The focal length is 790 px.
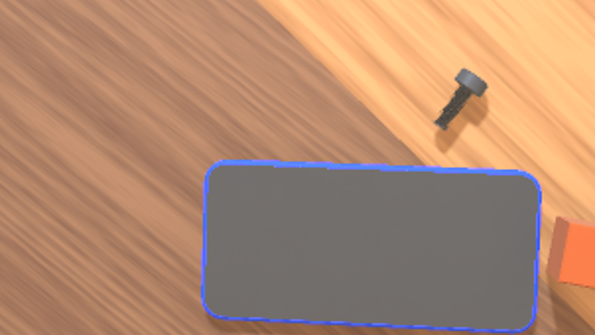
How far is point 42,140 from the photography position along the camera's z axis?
1.305 ft

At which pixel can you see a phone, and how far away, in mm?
(371, 245), 378 mm

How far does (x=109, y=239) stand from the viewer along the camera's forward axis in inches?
15.68

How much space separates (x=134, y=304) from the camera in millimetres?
399

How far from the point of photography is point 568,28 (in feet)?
1.214

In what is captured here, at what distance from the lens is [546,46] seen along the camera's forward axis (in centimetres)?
37.2

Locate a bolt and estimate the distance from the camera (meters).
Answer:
[462, 95], 0.367 meters

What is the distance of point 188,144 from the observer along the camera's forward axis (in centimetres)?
39.1

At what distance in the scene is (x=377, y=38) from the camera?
379 mm

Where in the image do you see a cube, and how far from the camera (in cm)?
(588, 255), 35.0 cm
